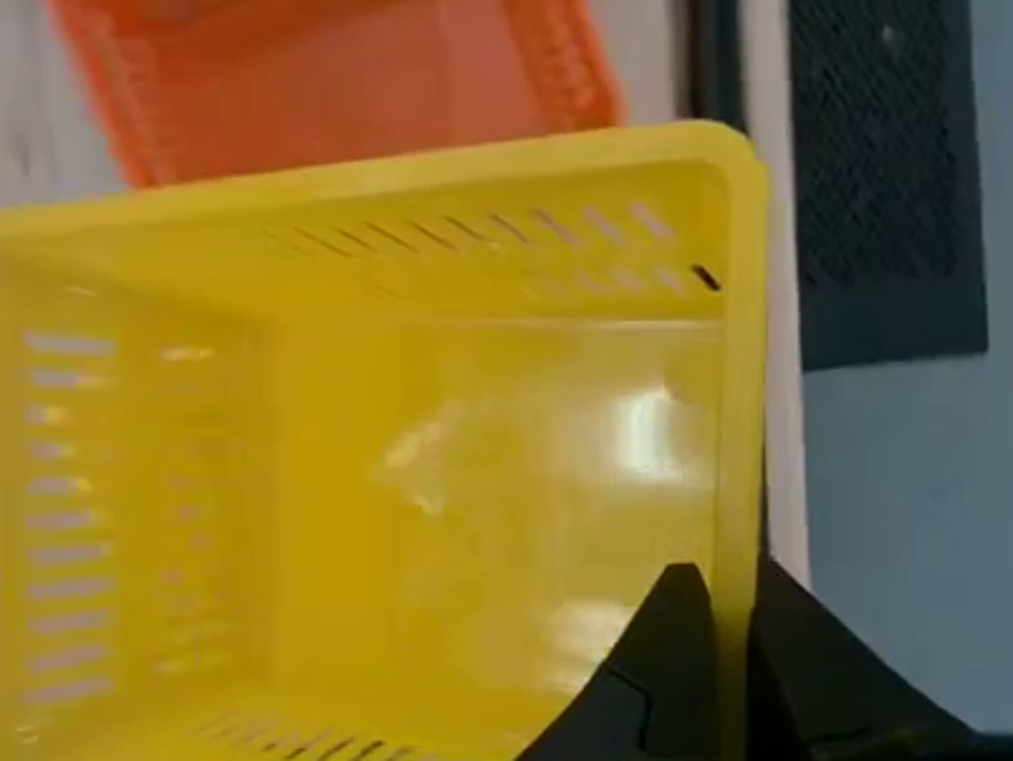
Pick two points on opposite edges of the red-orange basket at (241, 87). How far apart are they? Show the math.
Physical size: about 15.9 cm
Opposite edges: (89, 93), (617, 93)
Size in pixels = 617 - 89 = 528 px
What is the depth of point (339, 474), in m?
0.189
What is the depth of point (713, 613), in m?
0.089
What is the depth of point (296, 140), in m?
0.308
